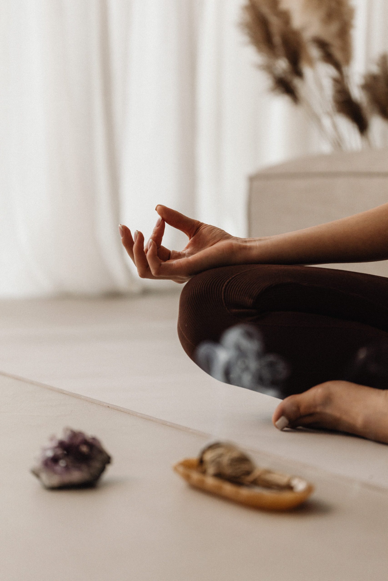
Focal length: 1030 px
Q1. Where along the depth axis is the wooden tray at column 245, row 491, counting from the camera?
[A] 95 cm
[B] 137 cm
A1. [A] 95 cm

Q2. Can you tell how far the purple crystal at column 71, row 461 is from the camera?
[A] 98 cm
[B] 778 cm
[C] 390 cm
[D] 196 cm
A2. [A] 98 cm

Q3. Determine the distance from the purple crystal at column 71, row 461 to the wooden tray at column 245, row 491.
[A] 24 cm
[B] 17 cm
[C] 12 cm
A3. [B] 17 cm

